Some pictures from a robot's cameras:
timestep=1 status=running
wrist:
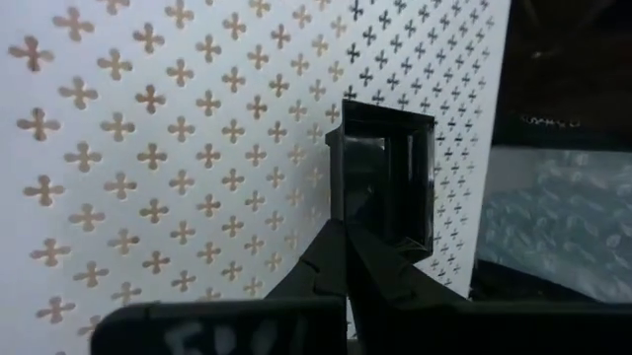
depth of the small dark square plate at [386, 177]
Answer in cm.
14.1 cm.
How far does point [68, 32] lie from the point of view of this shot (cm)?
7.4 cm.
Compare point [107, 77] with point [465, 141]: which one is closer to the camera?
Point [107, 77].
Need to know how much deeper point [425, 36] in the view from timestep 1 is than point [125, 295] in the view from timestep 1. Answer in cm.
5.4 cm.
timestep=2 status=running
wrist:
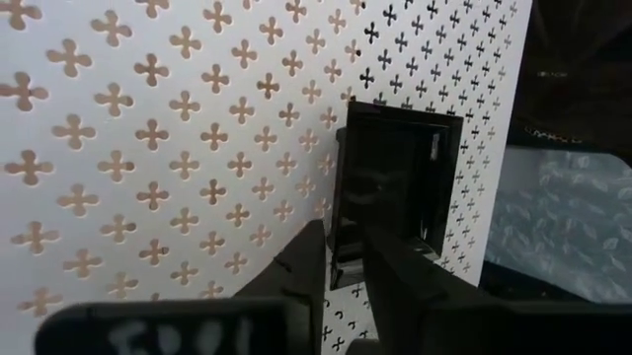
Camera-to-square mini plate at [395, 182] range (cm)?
13.0 cm.
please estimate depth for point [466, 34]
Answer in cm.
14.5 cm.
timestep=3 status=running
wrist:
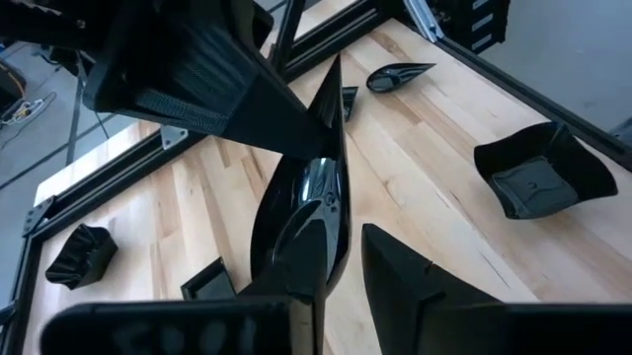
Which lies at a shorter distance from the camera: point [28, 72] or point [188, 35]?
Point [188, 35].
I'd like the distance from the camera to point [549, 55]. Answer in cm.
123.1 cm.
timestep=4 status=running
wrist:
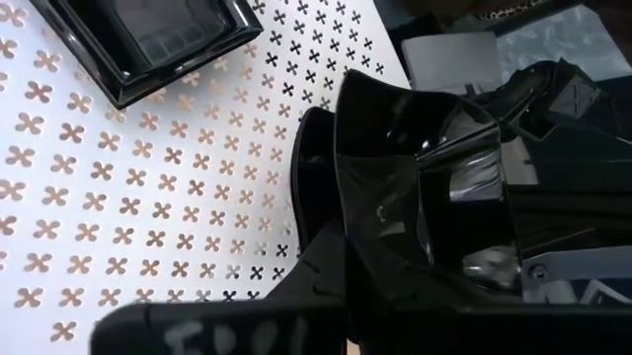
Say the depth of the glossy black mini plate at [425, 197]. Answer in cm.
15.4 cm.
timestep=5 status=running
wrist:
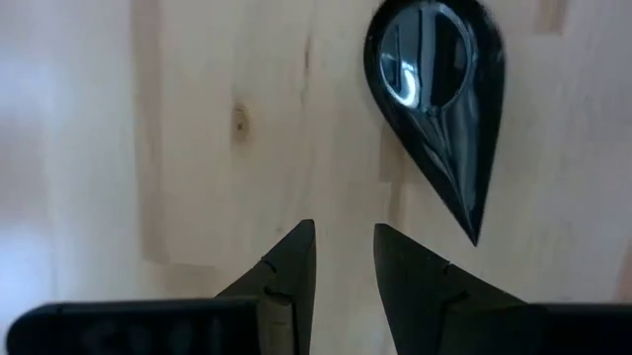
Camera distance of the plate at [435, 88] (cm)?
11.7 cm.
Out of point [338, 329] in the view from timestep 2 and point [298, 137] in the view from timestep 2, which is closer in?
Point [298, 137] in the view from timestep 2.
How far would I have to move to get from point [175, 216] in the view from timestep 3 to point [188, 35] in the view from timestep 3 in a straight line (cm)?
41.0 cm.
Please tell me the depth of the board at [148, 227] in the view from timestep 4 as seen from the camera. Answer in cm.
12.3 cm.
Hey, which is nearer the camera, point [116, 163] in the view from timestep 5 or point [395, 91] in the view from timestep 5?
Point [395, 91] in the view from timestep 5.
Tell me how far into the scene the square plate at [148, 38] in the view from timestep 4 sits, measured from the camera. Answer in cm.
10.8 cm.
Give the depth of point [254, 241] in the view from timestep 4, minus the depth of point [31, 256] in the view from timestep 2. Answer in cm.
7.5 cm.
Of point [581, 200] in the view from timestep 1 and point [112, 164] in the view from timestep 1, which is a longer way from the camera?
Point [581, 200] in the view from timestep 1.
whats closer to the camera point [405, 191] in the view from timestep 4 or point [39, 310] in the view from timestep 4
Point [39, 310] in the view from timestep 4.
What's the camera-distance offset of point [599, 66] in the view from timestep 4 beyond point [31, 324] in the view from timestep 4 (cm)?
147.8 cm.
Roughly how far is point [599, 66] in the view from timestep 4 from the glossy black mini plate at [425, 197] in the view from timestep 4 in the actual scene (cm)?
204.9 cm.
